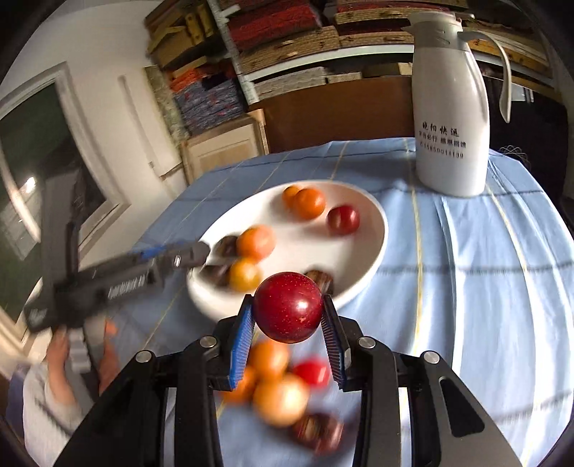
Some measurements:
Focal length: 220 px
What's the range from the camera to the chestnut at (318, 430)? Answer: 118 mm
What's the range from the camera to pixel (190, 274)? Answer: 261 mm
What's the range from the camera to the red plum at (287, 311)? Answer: 102 mm
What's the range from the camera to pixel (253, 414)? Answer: 154 mm
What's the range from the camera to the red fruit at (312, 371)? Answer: 153 mm
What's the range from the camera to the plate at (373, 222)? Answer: 252 mm
